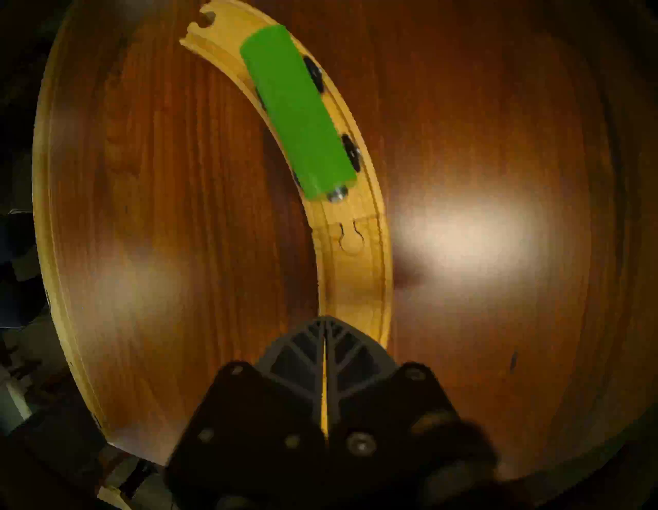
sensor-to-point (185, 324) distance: 17 centimeters.
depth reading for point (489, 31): 11 centimeters.
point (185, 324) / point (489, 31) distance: 27 centimeters.
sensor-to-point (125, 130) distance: 15 centimeters.
